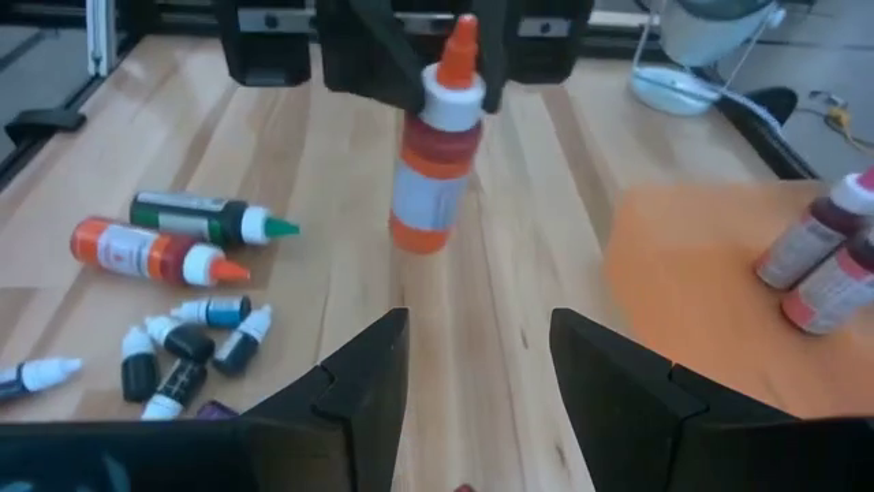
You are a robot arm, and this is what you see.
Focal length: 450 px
Operator: Moving the center of a region of interest from the pink-capped bottle seen at (829, 224) over to the small bottle seen at (134, 252), is the horizontal move to the left or right?
Robot: Left
Operator: If the pink-capped bottle seen at (829, 224) tows the small bottle seen at (134, 252) behind it, which way is the pair heading in the image, right or left?
Robot: Right
